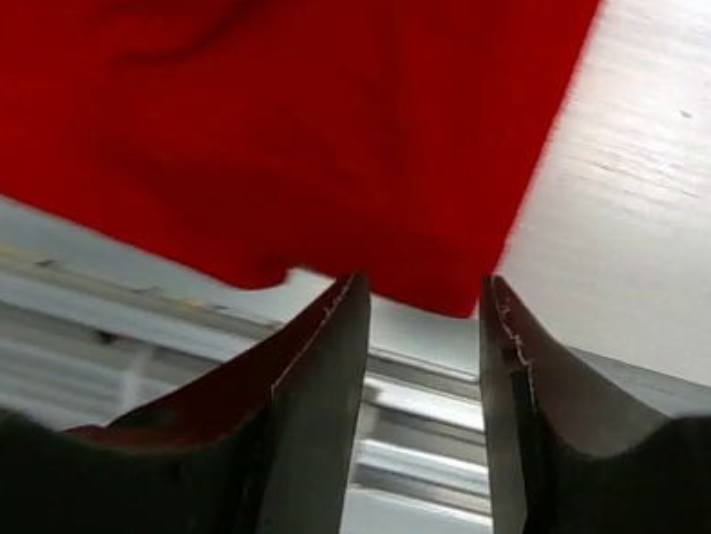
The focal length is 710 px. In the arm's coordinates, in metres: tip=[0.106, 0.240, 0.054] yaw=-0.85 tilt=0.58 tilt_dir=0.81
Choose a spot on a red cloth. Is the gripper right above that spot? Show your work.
Red cloth: at (248, 22)
Where the gripper would land: (434, 246)
Error right in the image ≈ -0.043 m
Error up in the image ≈ 0.054 m
Image right, in the arm's axes = (cos(yaw), sin(yaw)) = (cos(-0.85), sin(-0.85)) = (0.660, -0.751)
Image up, in the arm's axes = (-sin(yaw), cos(yaw)) = (0.751, 0.660)
Move = error right × image right + error up × image up = -0.043 × (0.660, -0.751) + 0.054 × (0.751, 0.660) = (0.012, 0.068) m
New position = tip + move = (0.106, 0.240) + (0.012, 0.068) = (0.118, 0.308) m
Distance to move = √(0.012² + 0.068²) = 0.069 m
Lined up (within 0.02 m)? 0.069 ≥ 0.02, so no
